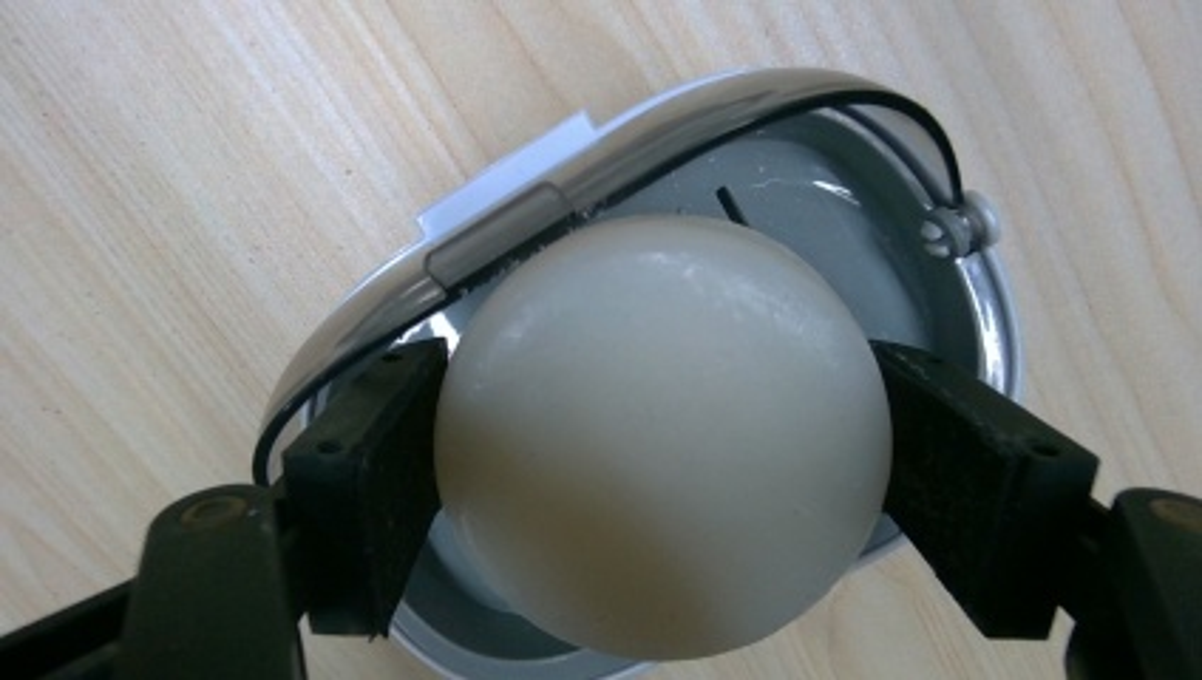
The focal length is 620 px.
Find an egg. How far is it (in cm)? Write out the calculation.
Pixel: (661, 440)
Edges: (437, 437), (891, 437)
Span in the image = 891 - 437 = 454 px
Actual span: about 6.1 cm
Depth = focal length * actual span / span in the image = 620 * 6.1 / 454 = 8.3 cm
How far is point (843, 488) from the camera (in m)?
0.081
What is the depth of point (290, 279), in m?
0.150
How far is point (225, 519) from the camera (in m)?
0.062
